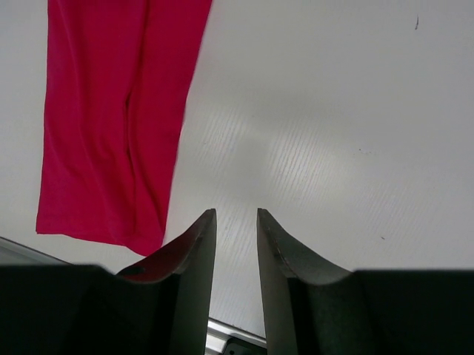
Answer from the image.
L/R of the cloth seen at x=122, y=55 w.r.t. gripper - Left
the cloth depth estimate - 12.8in
